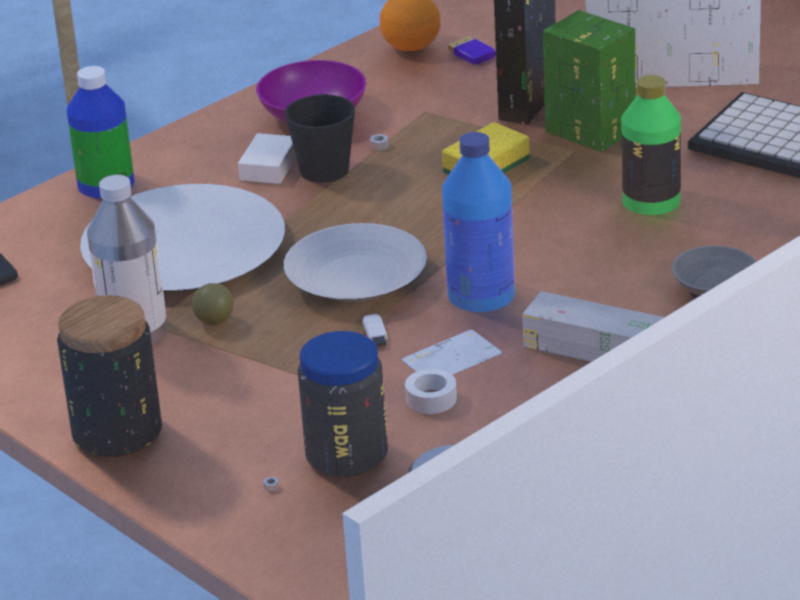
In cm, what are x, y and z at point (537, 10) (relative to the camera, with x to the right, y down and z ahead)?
(15.6, -32.7, 287.6)

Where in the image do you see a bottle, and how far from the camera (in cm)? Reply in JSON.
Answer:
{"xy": [478, 229], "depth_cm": 253.8}

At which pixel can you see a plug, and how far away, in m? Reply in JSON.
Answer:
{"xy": [472, 50], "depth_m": 3.059}

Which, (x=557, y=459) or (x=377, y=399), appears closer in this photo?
(x=557, y=459)

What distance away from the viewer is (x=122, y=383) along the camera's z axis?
2366 millimetres

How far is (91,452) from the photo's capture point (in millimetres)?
2410

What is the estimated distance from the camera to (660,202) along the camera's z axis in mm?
2726

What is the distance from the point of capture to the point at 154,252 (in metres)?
2.533

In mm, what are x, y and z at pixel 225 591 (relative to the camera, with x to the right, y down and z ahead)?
(-155, 258, 2253)

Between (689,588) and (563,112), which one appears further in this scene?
(563,112)

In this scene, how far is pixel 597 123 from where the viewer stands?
9.309 ft

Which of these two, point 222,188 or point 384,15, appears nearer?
point 222,188

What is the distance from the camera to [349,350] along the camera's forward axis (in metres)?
2.331

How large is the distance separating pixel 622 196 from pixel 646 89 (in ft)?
0.455

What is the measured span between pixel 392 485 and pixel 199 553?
0.295 m

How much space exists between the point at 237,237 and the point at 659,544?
2.113ft

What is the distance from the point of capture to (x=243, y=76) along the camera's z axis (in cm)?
447.6

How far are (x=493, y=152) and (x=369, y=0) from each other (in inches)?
76.58

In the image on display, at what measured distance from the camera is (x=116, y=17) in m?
4.704
